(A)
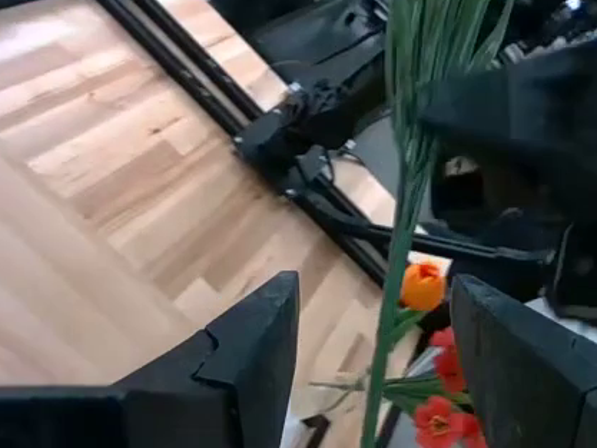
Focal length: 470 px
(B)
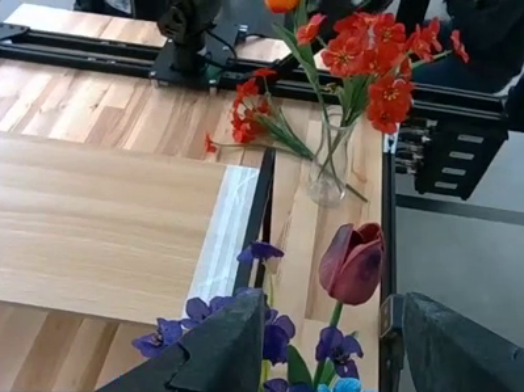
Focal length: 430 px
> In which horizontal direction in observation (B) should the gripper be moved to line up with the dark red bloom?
right
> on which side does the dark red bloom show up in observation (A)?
right
